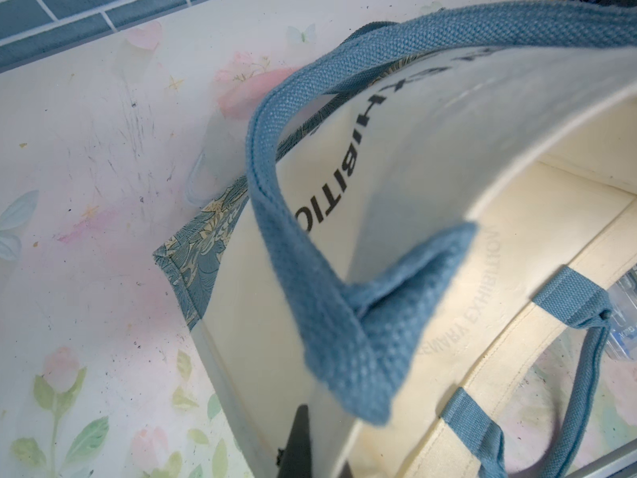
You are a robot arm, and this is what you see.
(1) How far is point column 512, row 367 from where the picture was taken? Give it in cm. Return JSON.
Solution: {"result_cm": 24.3}
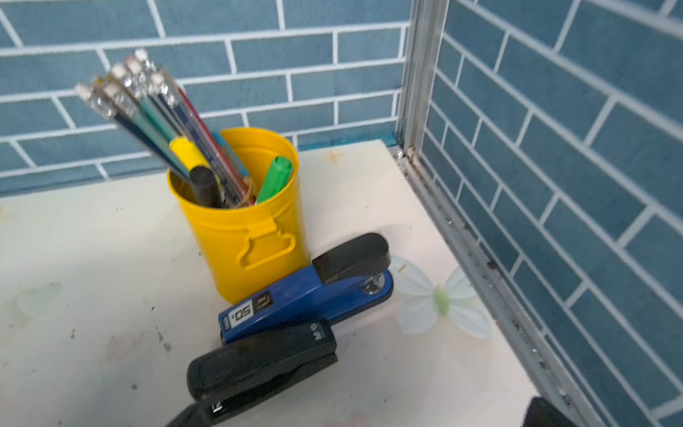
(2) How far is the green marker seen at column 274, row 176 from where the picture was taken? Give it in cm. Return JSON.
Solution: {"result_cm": 21.9}
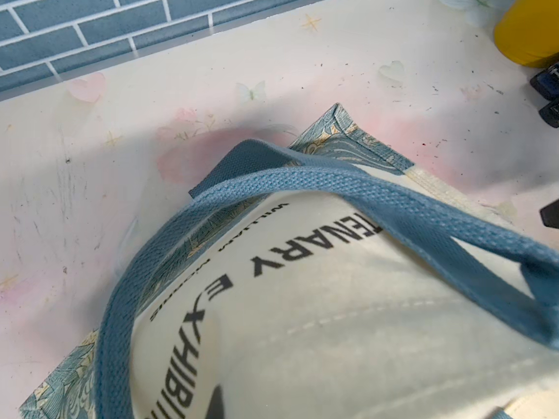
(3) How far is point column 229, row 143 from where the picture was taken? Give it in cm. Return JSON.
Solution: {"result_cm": 41.7}
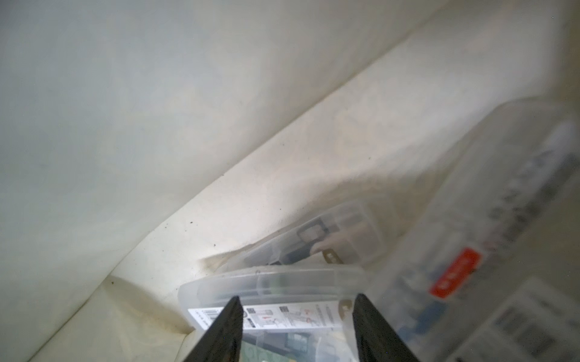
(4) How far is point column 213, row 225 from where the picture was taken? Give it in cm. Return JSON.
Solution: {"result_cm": 15.9}
